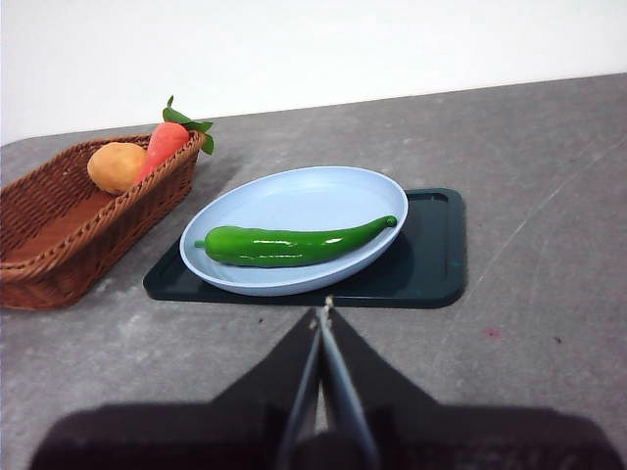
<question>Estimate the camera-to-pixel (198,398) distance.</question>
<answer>around 0.274 m</answer>
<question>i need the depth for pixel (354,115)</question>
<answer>around 0.688 m</answer>
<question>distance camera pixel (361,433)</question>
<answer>around 0.076 m</answer>
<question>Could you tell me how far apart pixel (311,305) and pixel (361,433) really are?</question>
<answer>around 0.258 m</answer>
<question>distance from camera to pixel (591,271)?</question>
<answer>around 0.308 m</answer>
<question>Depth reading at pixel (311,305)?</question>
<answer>around 0.332 m</answer>
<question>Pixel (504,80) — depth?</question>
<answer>around 0.679 m</answer>
